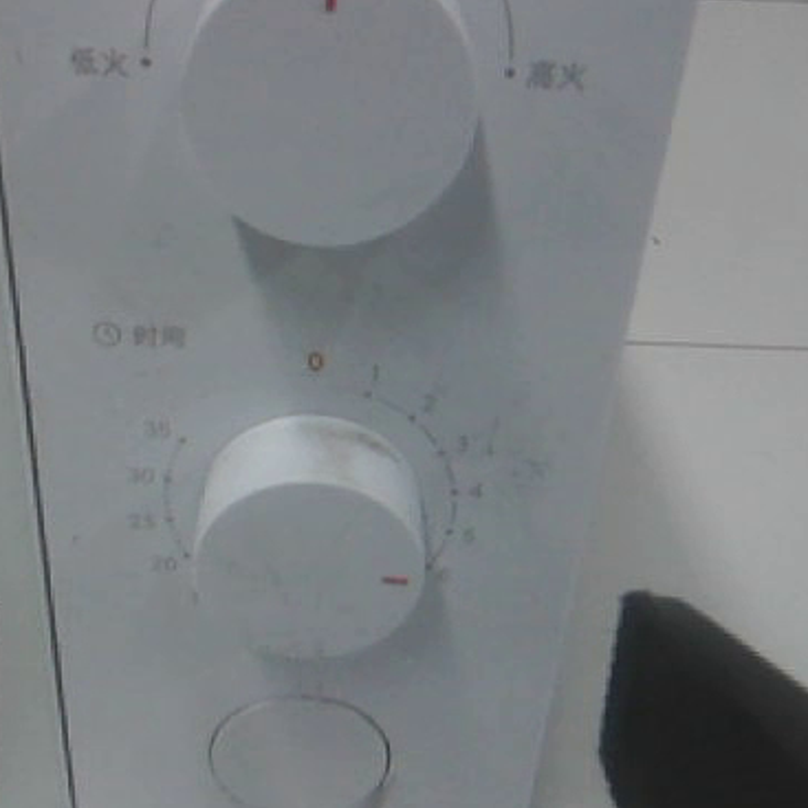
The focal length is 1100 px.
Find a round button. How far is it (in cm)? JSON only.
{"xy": [300, 760], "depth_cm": 22.4}
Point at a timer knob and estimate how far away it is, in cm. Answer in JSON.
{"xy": [311, 531], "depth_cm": 17.2}
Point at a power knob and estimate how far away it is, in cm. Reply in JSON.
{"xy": [329, 78], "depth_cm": 13.6}
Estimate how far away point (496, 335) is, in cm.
17.1
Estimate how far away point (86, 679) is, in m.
0.215
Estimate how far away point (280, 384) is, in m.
0.177
